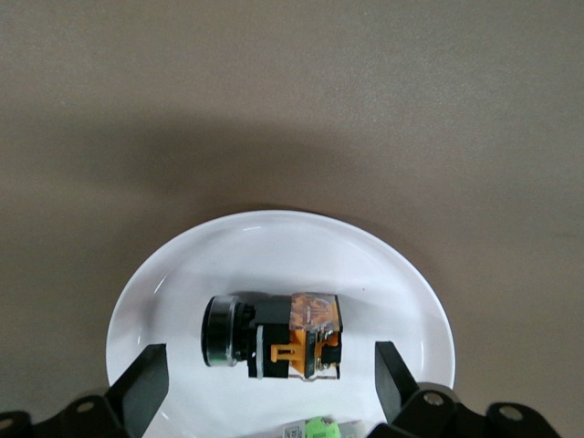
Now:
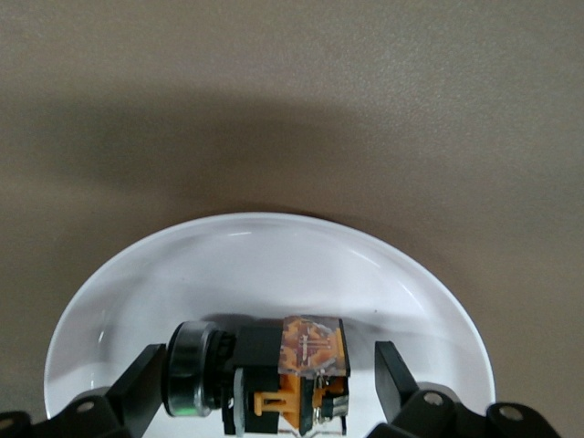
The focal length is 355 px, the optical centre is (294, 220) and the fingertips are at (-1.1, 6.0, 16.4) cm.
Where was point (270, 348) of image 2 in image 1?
[282, 313]
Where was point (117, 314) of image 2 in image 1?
[160, 291]
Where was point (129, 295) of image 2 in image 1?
[170, 276]
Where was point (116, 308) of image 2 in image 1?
[160, 287]
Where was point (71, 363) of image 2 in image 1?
[126, 328]
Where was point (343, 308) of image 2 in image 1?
[338, 287]
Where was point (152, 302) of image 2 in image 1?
[188, 282]
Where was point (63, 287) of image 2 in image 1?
[118, 272]
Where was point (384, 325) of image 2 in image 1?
[370, 301]
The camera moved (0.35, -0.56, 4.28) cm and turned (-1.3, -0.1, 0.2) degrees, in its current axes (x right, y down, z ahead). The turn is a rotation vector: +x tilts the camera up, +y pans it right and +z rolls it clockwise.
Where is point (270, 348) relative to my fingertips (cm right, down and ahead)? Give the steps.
Same point in image 1: (282, 313)
Lens distortion: small
Corrected for the turn = (282, 313) rotated by (1.3, 0.1, -0.2) degrees = (283, 304)
Parallax in y = 304 - 348 = -44 px
Pixels from centre = 304 - 220 = 84 px
Depth = (focal length * move down - pixels from centre * move ahead) / parallax = (355 * (-0.56) - 84 * 4.28) / (-44) = (-198.8 - 359.52) / (-44) = -558.32 / (-44) = 12.7 cm
Right of the camera = (x - centre x) * depth / focal length = (270 - 294) * 12.7 / 355 = -0.9 cm
Down from the camera = (y - centre y) * depth / focal length = (348 - 220) * 12.7 / 355 = 4.6 cm
From the fingertips = (right, down, depth) - fingertips = (-0.9, 4.6, 12.7) - (-1.1, 6.0, 16.4) = (0.2, -1.4, -3.7) cm
Between the fingers? maybe
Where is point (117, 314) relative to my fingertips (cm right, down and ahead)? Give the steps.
Same point in image 1: (160, 291)
Lens distortion: small
Corrected for the turn = (160, 291) rotated by (1.3, 0.1, -0.2) degrees = (162, 283)
Parallax in x = 162 - 117 = 45 px
Pixels from centre = 162 - 294 = -132 px
Depth = (focal length * move right - pixels from centre * move ahead) / parallax = (355 * 0.35 - (-132) * 4.28) / 45 = (124.25 - (-564.96)) / 45 = 689.21 / 45 = 15.3 cm
Right of the camera = (x - centre x) * depth / focal length = (117 - 294) * 15.3 / 355 = -7.6 cm
Down from the camera = (y - centre y) * depth / focal length = (314 - 220) * 15.3 / 355 = 4.1 cm
From the fingertips = (right, down, depth) - fingertips = (-7.6, 4.1, 15.3) - (-1.1, 6.0, 16.4) = (-6.5, -1.9, -1.1) cm
Between the fingers? no
